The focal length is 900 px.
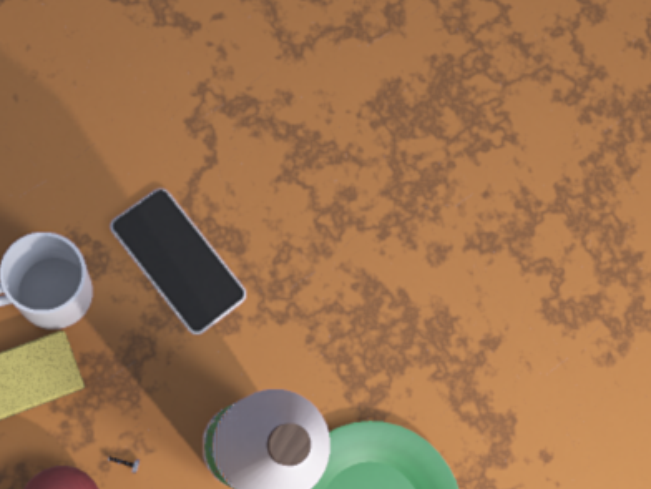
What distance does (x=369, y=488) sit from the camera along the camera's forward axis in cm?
93.9

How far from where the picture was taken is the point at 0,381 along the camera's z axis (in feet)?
2.861

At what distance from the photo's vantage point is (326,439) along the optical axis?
0.706 metres

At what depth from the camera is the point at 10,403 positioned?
2.852 ft

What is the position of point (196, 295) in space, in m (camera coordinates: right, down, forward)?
(-0.136, 0.054, 0.945)

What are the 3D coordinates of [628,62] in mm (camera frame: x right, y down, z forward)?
(374, -224, 1119)

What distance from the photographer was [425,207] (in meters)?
1.025

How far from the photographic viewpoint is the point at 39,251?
2.915 ft

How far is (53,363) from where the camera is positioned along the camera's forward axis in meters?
0.885

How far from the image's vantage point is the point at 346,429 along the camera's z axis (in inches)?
36.88

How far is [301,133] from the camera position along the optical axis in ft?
3.332
